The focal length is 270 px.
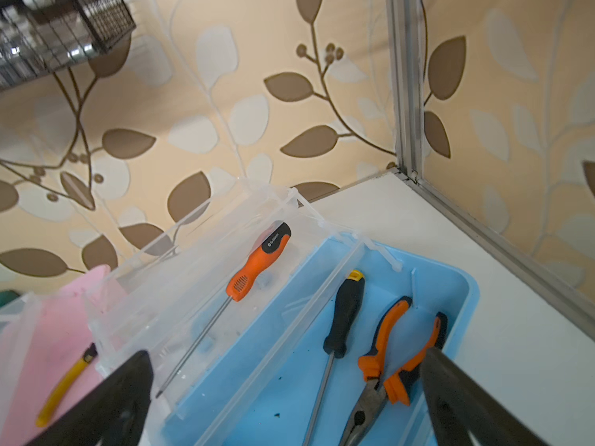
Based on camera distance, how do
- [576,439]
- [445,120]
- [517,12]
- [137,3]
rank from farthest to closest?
[445,120]
[137,3]
[517,12]
[576,439]

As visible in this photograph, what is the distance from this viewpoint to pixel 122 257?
52.1 cm

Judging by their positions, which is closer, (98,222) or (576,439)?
(576,439)

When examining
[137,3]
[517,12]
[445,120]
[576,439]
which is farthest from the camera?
[445,120]

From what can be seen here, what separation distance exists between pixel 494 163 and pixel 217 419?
42.7cm

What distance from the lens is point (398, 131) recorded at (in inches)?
20.56

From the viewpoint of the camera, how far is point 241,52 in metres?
0.400

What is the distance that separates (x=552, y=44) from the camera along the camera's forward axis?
26.9cm

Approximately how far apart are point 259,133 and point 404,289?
32.7 centimetres

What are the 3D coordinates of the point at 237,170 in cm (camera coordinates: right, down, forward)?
(-11.4, -9.2, 49.0)

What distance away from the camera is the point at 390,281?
316 millimetres

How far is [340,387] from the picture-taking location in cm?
26.7

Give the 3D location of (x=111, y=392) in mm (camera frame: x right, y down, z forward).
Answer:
(-53, 45, 72)

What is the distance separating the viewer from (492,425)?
70 millimetres

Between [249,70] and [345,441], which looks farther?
[249,70]

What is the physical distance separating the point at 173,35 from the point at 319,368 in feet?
1.481

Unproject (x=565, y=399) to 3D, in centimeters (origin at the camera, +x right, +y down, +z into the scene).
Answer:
(20.4, 12.6, 22.4)

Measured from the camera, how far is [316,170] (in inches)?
20.78

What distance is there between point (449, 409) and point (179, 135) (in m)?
0.469

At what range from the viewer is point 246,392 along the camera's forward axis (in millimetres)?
218

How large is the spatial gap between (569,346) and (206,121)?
50.0 centimetres

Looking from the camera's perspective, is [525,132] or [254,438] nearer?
[254,438]

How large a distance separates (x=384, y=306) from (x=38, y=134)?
1.813 feet
